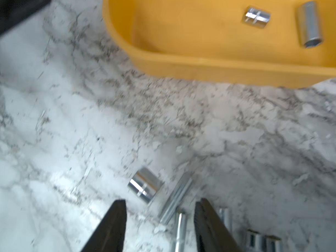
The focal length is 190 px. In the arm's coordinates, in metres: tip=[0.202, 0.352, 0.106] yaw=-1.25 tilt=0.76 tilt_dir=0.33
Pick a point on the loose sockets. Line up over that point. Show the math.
Loose sockets: pixel (146, 185)
Going straight down, the gripper lands at: (161, 190)
Error right in the picture ≈ -0.015 m
Error up in the picture ≈ 0.004 m
Picture right, in the arm's axes = (cos(yaw), sin(yaw)) = (cos(-1.25), sin(-1.25)) = (0.315, -0.949)
Picture up, in the arm's axes = (-sin(yaw), cos(yaw)) = (0.949, 0.315)
Move = error right × picture right + error up × picture up = -0.015 × (0.315, -0.949) + 0.004 × (0.949, 0.315) = (-0.001, 0.015) m
Goal = tip + move = (0.202, 0.352) + (-0.001, 0.015) = (0.201, 0.367) m
Distance to move = √((-0.001)² + 0.015²) = 0.015 m
Lined up to begin with (within 0.02 m)? 0.015 < 0.02, so yes
